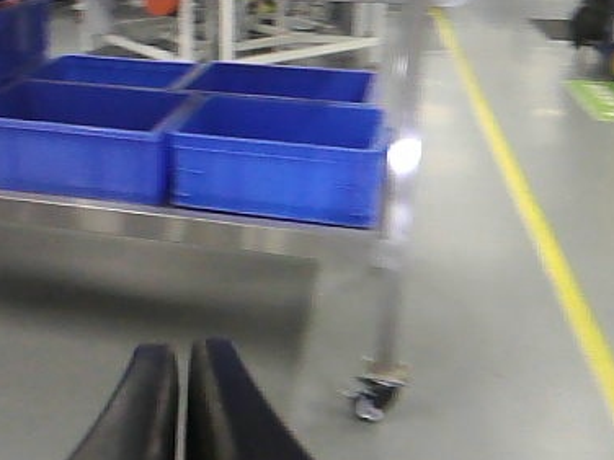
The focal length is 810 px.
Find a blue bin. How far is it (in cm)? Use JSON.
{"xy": [250, 155], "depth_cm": 153.6}
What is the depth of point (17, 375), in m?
1.594
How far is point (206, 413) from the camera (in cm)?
8.2
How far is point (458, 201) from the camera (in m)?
2.689
